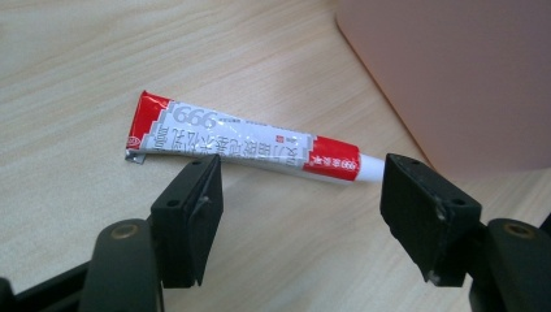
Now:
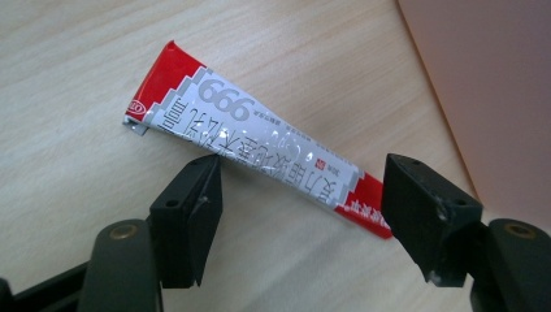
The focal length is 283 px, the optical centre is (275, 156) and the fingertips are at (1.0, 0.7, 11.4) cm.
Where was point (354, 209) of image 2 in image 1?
[317, 163]
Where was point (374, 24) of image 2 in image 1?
[324, 41]
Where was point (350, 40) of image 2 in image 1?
[306, 52]
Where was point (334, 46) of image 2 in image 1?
[294, 56]
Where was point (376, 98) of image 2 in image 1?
[331, 90]
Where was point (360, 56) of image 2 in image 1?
[315, 62]
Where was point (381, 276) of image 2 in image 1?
[357, 233]
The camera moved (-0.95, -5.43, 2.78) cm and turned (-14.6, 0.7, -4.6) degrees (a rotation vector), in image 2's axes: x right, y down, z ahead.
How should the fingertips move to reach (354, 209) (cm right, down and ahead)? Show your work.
Match in image 1: (317, 163)
Lens distortion: small
Corrected for the turn = (317, 163) rotated by (14.6, -0.7, 4.6) degrees = (317, 93)
Disparity in y = 93 - 209 = -116 px
Pixels from centre = 93 - 156 = -63 px
Depth = (focal length × move down - pixels from centre × move ahead) / disparity = (283 × (-5.43) - (-63) × 2.78) / (-116) = (-1536.69 - (-175.14)) / (-116) = -1361.55 / (-116) = 11.7 cm
Right of the camera = (x - centre x) × depth / focal length = (354 - 275) × 11.7 / 283 = 3.3 cm
Down from the camera = (y - centre y) × depth / focal length = (209 - 156) × 11.7 / 283 = 2.2 cm
Offset = (right, down, depth) - fingertips = (3.3, 2.2, 11.7) - (1.0, 0.7, 11.4) = (2.3, 1.5, 0.3) cm
Between the fingers? maybe
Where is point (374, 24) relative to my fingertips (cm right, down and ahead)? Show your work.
Match in image 1: (324, 41)
Lens distortion: small
Corrected for the turn = (324, 41) rotated by (14.6, -0.7, 4.6) degrees = (341, -49)
Disparity in y = -49 - 24 = -73 px
Pixels from centre = -49 - 156 = -205 px
Depth = (focal length × move down - pixels from centre × move ahead) / disparity = (283 × (-5.43) - (-205) × 2.78) / (-73) = (-1536.69 - (-569.9)) / (-73) = -966.79 / (-73) = 13.2 cm
Right of the camera = (x - centre x) × depth / focal length = (374 - 275) × 13.2 / 283 = 4.6 cm
Down from the camera = (y - centre y) × depth / focal length = (24 - 156) × 13.2 / 283 = -6.2 cm
Offset = (right, down, depth) - fingertips = (4.6, -6.2, 13.2) - (1.0, 0.7, 11.4) = (3.6, -6.9, 1.8) cm
Between the fingers? no
